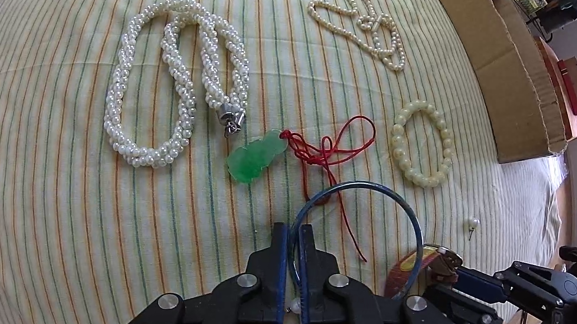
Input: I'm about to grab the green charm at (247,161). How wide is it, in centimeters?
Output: 1.4
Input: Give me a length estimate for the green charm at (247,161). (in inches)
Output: 1.1
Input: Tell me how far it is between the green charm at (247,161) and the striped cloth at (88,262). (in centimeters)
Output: 9.4
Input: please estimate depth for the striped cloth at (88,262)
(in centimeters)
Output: 8.3
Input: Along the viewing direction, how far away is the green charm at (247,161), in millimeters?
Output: 114
